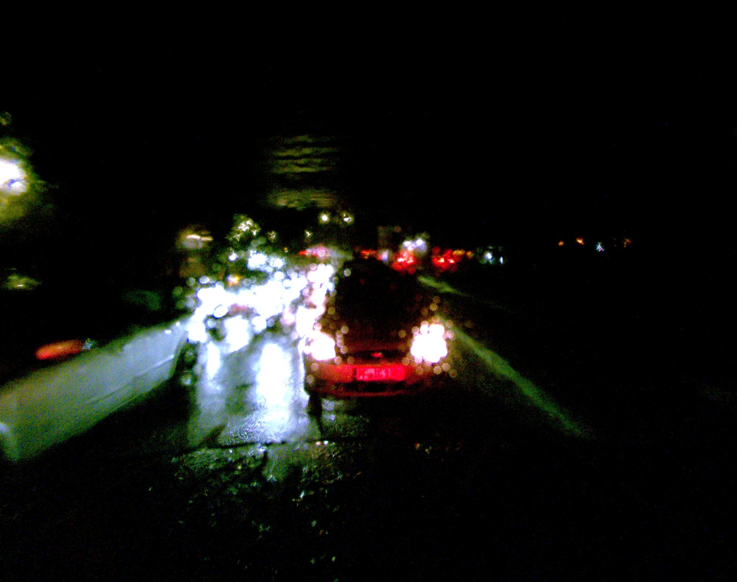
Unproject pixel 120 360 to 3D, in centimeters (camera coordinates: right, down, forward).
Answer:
(-231, 64, 333)

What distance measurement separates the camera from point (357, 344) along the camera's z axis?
370 centimetres

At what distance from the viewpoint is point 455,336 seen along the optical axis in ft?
22.3

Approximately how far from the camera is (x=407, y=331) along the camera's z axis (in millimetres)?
4038

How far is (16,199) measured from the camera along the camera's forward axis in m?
11.6

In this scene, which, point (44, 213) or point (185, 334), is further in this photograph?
point (44, 213)

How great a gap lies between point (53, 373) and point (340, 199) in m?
17.6

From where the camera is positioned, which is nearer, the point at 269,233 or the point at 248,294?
the point at 248,294

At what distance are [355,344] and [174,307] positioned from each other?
250 centimetres

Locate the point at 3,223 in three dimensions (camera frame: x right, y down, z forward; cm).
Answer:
(-1175, -219, 1124)

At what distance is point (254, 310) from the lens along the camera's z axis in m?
8.35

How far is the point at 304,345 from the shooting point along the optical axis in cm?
388

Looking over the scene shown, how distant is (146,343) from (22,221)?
12.8 metres

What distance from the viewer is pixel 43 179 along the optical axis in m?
13.8

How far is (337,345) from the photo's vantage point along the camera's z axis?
3732mm

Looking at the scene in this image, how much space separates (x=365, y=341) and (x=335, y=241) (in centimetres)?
6602

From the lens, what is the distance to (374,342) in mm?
3757

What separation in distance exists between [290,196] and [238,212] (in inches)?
276

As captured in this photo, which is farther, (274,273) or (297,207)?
(297,207)

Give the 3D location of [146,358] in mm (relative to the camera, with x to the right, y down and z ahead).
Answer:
(-2295, 682, 3677)

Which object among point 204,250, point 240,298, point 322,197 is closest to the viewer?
point 240,298

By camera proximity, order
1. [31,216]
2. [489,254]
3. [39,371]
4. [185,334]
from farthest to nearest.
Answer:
1. [489,254]
2. [31,216]
3. [185,334]
4. [39,371]

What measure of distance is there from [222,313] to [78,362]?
5570mm
